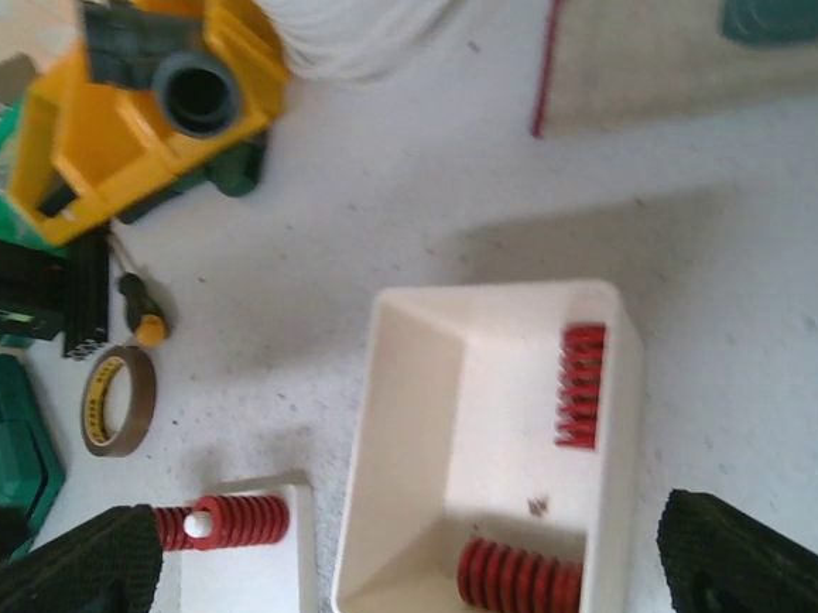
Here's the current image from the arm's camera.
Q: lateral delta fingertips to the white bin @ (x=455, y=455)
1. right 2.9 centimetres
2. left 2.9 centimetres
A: 1
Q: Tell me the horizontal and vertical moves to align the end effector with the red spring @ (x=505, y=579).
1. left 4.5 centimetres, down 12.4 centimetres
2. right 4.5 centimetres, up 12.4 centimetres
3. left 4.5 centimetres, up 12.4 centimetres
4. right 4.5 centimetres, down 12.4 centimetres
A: 4
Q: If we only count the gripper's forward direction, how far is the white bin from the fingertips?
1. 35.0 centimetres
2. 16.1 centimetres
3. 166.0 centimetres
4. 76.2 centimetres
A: 2
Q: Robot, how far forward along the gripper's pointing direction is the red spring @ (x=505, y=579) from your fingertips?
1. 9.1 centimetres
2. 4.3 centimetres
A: 1
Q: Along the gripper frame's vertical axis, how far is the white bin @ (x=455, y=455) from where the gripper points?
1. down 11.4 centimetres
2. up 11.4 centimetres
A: 1
